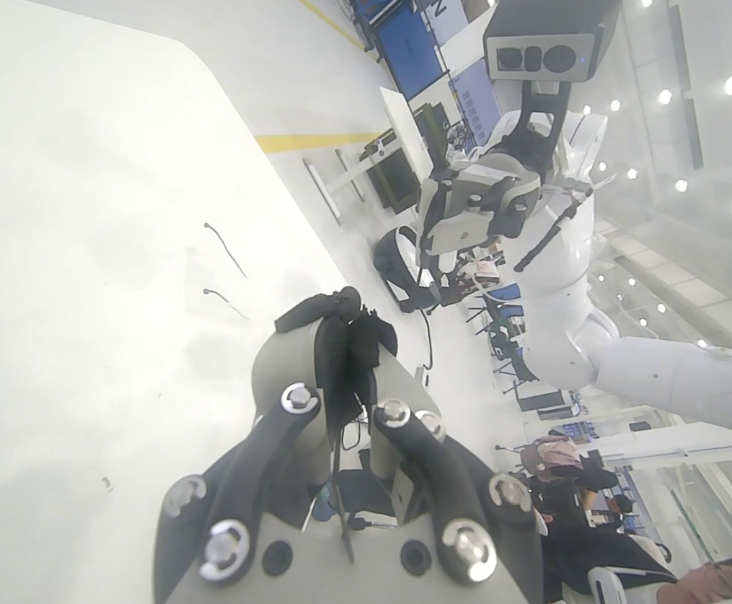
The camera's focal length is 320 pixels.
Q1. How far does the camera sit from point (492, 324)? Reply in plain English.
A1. The camera sees point (492, 324) at a depth of 15.8ft.

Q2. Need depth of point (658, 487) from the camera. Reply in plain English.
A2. The depth of point (658, 487) is 14.2ft.

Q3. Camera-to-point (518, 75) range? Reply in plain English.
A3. Point (518, 75) sits 0.7ft from the camera.

